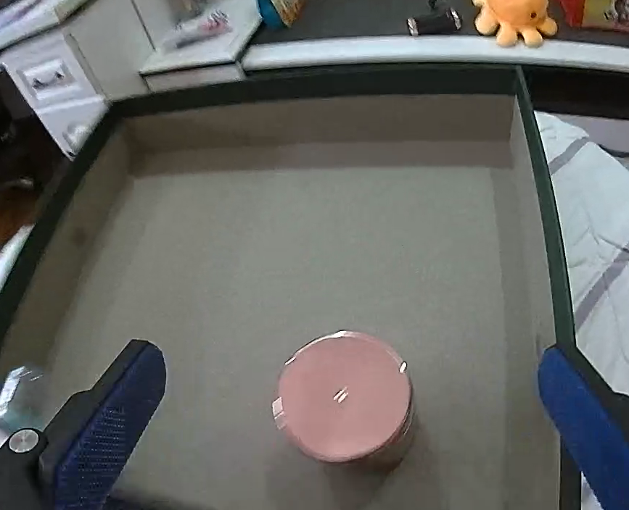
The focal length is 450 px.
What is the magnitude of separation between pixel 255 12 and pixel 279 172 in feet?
3.28

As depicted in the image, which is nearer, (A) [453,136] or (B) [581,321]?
(B) [581,321]

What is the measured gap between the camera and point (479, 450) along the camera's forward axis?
0.17m

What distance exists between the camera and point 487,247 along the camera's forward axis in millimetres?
220

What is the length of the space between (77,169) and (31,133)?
2.19 meters

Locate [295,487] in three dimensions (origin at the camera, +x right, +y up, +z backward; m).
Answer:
(-0.010, -0.101, -0.175)

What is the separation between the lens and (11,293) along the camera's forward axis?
0.711 feet

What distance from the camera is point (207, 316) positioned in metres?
0.23

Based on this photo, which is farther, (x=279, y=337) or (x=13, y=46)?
(x=13, y=46)

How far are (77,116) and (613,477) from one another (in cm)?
124.5

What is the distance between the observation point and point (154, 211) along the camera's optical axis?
0.29 m

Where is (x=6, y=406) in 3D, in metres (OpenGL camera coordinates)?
(-0.132, -0.067, -0.150)

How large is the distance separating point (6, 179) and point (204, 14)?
118.8cm

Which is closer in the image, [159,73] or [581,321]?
[581,321]

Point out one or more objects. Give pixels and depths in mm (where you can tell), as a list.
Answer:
- pink round tin (344, 399): 141 mm
- low cabinet (499, 56)

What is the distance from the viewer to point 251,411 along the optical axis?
19.9 cm

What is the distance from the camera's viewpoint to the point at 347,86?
0.820 ft

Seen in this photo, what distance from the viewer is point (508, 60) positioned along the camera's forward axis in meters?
0.81
